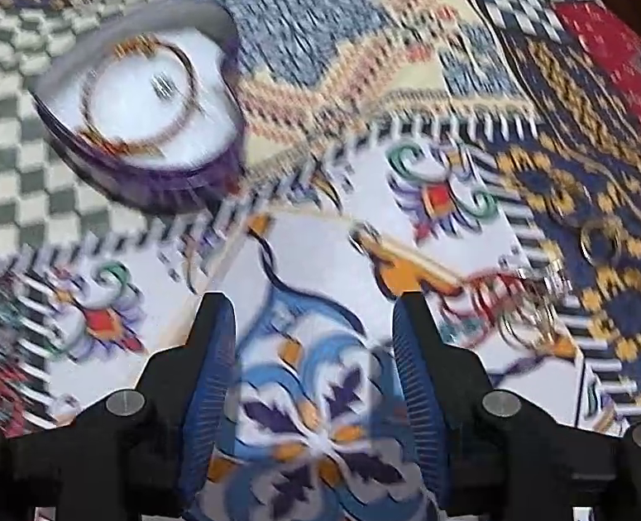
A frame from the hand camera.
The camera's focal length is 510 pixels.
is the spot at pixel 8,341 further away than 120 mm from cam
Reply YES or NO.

YES.

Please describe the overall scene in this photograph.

A black gripper with two blue-padded fingers is positioned above a colourful fabric covered in floral, checked and striped patterns. An open purple box holding jewellery sits at the upper left, and further shiny ring-like pieces lie on the fabric at the right.

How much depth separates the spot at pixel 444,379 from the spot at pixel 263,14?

165 mm.

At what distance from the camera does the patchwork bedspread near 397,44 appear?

241 mm.

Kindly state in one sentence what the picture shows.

The picture shows a gripper above a brightly patterned cloth on which an open box of jewellery and several loose metallic pieces are lying.

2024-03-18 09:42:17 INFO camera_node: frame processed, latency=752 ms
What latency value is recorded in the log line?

The recorded latency is 752 ms.

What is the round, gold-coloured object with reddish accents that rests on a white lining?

It appears to be a bracelet or bangle.

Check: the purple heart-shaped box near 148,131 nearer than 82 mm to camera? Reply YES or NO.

NO.

